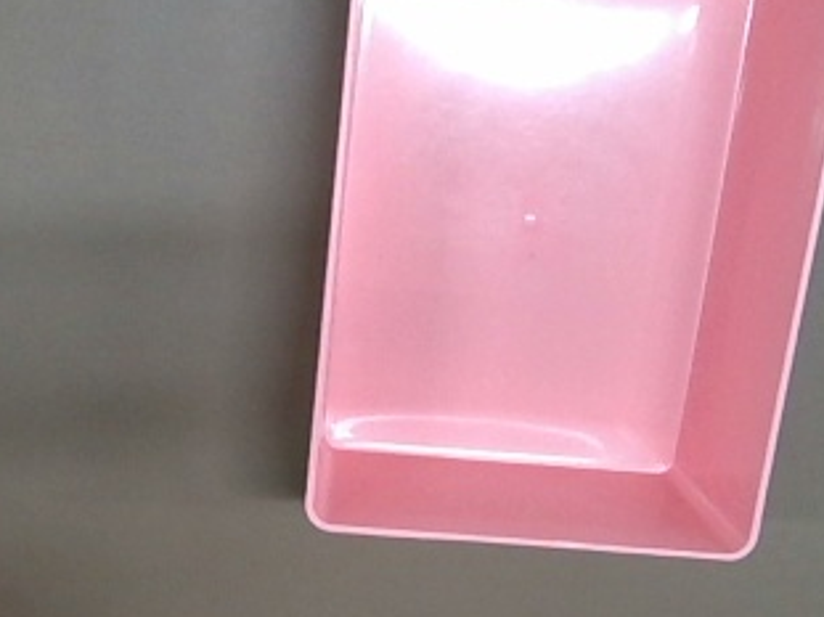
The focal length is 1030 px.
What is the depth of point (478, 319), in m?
0.617
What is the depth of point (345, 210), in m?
0.603
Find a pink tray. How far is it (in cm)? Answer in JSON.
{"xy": [592, 101], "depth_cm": 58.5}
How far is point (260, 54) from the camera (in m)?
0.580
